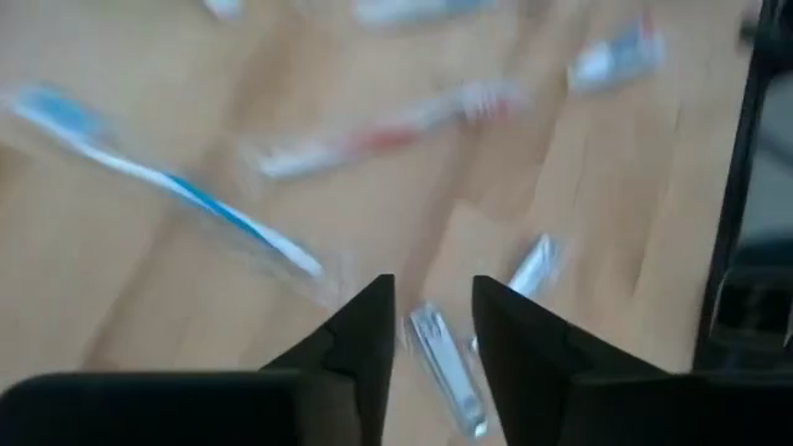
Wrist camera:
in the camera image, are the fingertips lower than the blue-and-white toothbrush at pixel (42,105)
Yes

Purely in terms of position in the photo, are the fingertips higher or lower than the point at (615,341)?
Higher

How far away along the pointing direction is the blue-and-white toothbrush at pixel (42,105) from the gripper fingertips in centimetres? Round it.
10 cm

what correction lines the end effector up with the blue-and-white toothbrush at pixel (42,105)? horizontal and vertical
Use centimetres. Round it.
Left 18 cm and up 4 cm

